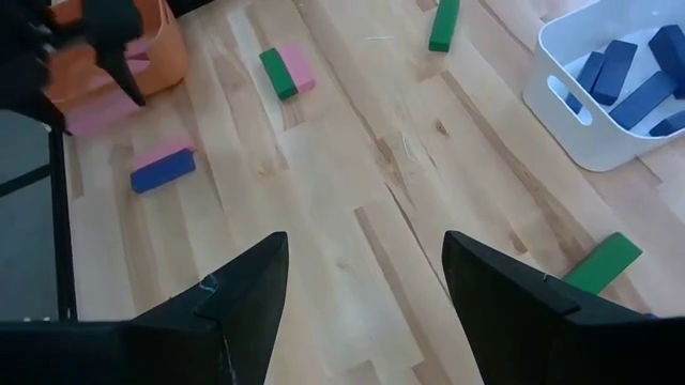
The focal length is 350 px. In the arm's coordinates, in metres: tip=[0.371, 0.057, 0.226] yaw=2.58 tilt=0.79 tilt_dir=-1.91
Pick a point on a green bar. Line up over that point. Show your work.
Green bar: at (443, 27)
Spot straight below the gripper: (405, 310)
Gap right in the picture ≈ 0.067 m
Gap up in the picture ≈ 0.323 m
Picture right, in the arm's axes = (cos(yaw), sin(yaw)) = (cos(2.58), sin(2.58)) = (-0.846, 0.533)
Picture up, in the arm's axes = (-sin(yaw), cos(yaw)) = (-0.533, -0.846)
Move = gap right * picture right + gap up * picture up = 0.067 * (-0.846, 0.533) + 0.323 * (-0.533, -0.846) = (-0.229, -0.238) m
Target = tip + move = (0.371, 0.057) + (-0.229, -0.238) = (0.142, -0.181) m
Length of the move = sqrt((-0.229)^2 + (-0.238)^2) = 0.330 m
Already lined up (within 0.02 m)? 0.330 >= 0.02, so no
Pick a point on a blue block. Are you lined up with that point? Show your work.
Blue block: at (174, 166)
Spot straight below the gripper: (405, 310)
Gap right in the picture ≈ -0.258 m
Gap up in the picture ≈ 0.162 m
Picture right, in the arm's axes = (cos(yaw), sin(yaw)) = (cos(2.58), sin(2.58)) = (-0.846, 0.533)
Picture up, in the arm's axes = (-sin(yaw), cos(yaw)) = (-0.533, -0.846)
Move = gap right * picture right + gap up * picture up = -0.258 * (-0.846, 0.533) + 0.162 * (-0.533, -0.846) = (0.132, -0.275) m
Target = tip + move = (0.371, 0.057) + (0.132, -0.275) = (0.503, -0.218) m
Length of the move = sqrt(0.132^2 + (-0.275)^2) = 0.305 m
Lined up (within 0.02 m)? 0.305 >= 0.02, so no
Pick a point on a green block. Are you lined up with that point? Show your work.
Green block: at (614, 255)
Spot straight below the gripper: (405, 310)
Gap right in the picture ≈ 0.181 m
Gap up in the picture ≈ 0.042 m
Picture right, in the arm's axes = (cos(yaw), sin(yaw)) = (cos(2.58), sin(2.58)) = (-0.846, 0.533)
Picture up, in the arm's axes = (-sin(yaw), cos(yaw)) = (-0.533, -0.846)
Move = gap right * picture right + gap up * picture up = 0.181 * (-0.846, 0.533) + 0.042 * (-0.533, -0.846) = (-0.176, 0.061) m
Target = tip + move = (0.371, 0.057) + (-0.176, 0.061) = (0.195, 0.118) m
Length of the move = sqrt((-0.176)^2 + 0.061^2) = 0.186 m
Lined up (within 0.02 m)? 0.186 >= 0.02, so no
